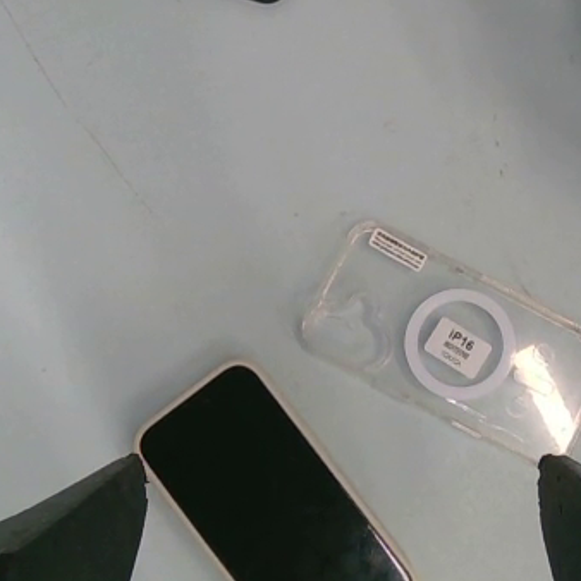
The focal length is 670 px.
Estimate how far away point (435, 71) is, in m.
0.356
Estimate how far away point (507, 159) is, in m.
0.355
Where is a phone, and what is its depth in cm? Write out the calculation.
Position in the image: (229, 454)
Endpoints: (217, 561), (334, 468)
Apparent size = √((334 - 217)² + (561 - 468)²) = 149 px
Real size ≈ 7.3 cm
Depth = focal length × real size / apparent size = 670 × 7.3 / 149 = 32.8 cm
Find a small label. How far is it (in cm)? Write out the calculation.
Position in the image: (451, 342)
Endpoints: (434, 333), (483, 364)
Apparent size = √((483 - 434)² + (364 - 333)²) = 58 px
Real size ≈ 3.0 cm
Depth = focal length × real size / apparent size = 670 × 3.0 / 58 = 34.7 cm
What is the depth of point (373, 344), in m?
0.345
